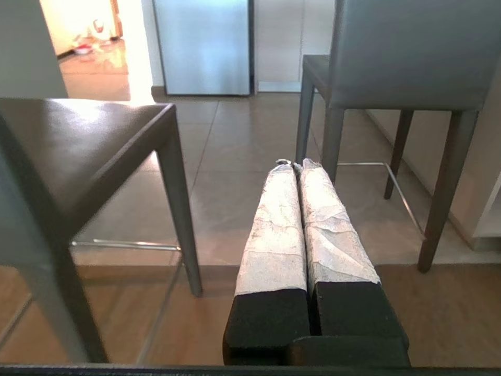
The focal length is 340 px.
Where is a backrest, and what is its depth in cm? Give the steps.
Location: (417, 47)
Edge pixels: (331, 54), (499, 54)
Size in the image = 499 - 331 = 168 px
Actual size ≈ 36.7 cm
Depth = focal length * actual size / size in the image = 340 * 36.7 / 168 = 74.3 cm
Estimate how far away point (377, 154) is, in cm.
178.1
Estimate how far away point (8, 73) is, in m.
1.056
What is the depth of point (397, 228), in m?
1.274
